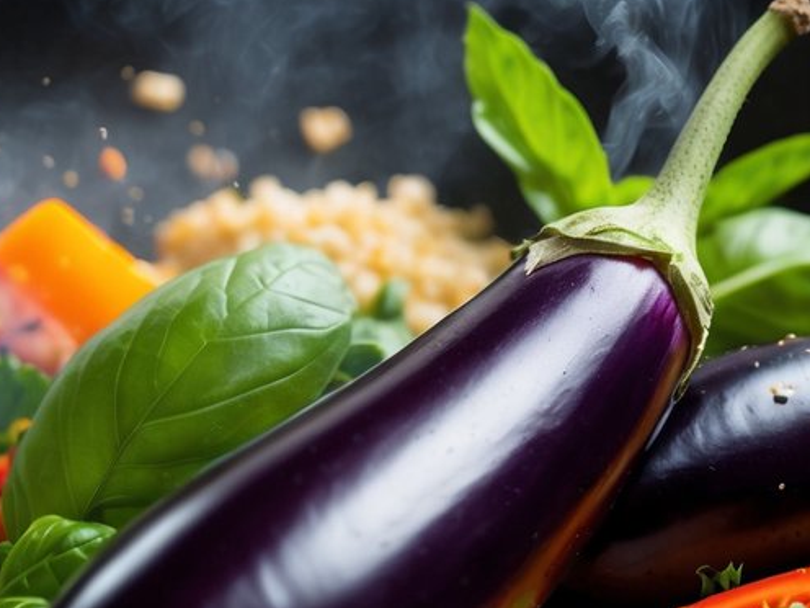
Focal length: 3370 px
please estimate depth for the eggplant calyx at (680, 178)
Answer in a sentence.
The camera's distance to the eggplant calyx at (680, 178) comes out to 25.5 in.

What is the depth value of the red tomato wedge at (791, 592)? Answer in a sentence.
The distance between the lens and the red tomato wedge at (791, 592) is 25.0 in.

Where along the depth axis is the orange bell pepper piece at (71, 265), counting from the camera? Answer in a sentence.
The range from the camera to the orange bell pepper piece at (71, 265) is 28.6 in.

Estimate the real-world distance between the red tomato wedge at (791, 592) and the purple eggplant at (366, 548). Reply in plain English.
Straight-line distance, the red tomato wedge at (791, 592) to the purple eggplant at (366, 548): 4.6 in.

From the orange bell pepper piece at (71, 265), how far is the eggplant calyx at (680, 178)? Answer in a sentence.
The estimated distance from the eggplant calyx at (680, 178) to the orange bell pepper piece at (71, 265) is 6.0 in.

